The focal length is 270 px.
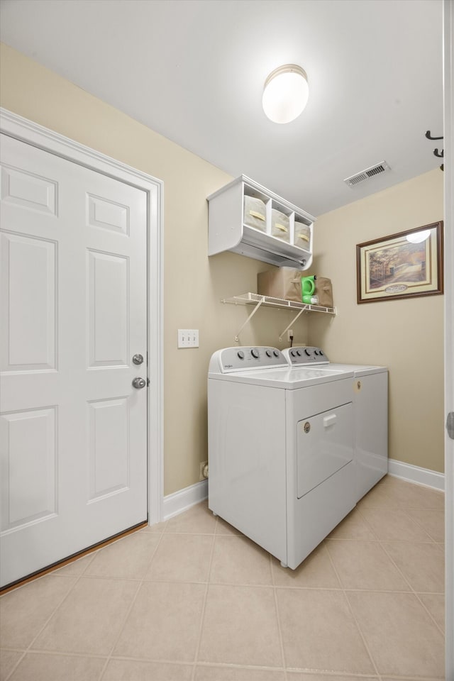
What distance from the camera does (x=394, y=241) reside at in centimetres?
229

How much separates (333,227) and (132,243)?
202cm

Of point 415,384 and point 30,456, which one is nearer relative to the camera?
point 30,456

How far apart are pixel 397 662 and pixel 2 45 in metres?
2.90

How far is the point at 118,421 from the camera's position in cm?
156

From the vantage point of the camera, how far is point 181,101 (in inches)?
59.9

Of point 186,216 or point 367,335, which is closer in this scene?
point 186,216

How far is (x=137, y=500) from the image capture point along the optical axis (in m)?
1.63

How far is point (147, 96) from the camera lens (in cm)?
149

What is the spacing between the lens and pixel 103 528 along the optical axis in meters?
1.50

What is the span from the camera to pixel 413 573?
1309 millimetres

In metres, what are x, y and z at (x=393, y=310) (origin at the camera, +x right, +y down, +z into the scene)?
(1.40, -0.25, 2.30)

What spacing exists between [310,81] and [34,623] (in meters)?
2.72

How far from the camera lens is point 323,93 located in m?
1.46

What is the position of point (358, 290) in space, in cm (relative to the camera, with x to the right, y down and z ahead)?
(121, -46, 251)

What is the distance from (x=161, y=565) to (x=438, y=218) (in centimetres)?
288

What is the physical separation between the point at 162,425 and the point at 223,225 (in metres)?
1.38

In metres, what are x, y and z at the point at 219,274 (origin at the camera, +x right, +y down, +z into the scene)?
(-0.06, -0.50, 2.08)

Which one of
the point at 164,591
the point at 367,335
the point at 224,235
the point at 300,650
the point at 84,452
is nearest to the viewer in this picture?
the point at 300,650

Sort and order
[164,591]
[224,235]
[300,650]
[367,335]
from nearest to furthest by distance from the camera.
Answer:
[300,650] → [164,591] → [224,235] → [367,335]

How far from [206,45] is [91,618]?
248cm

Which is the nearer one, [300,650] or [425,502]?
[300,650]

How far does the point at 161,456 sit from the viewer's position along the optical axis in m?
1.70
